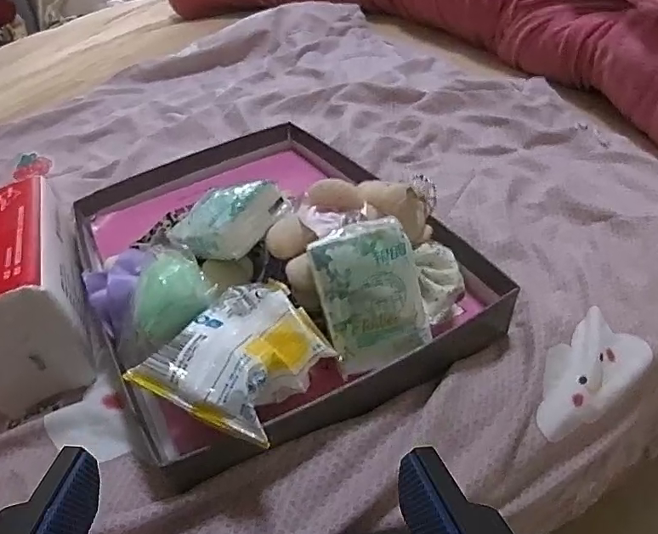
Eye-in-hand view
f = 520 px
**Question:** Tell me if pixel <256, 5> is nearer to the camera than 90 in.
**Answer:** Yes.

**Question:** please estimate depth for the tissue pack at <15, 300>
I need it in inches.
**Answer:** The camera is 10.3 in from the tissue pack at <15, 300>.

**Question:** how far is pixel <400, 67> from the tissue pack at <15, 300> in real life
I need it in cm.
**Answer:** The distance is about 54.1 cm.

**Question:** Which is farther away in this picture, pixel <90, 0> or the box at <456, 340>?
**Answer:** Probably pixel <90, 0>.

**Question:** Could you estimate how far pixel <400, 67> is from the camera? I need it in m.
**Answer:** It's roughly 0.638 m from the lens.

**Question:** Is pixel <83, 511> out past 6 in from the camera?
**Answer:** No.

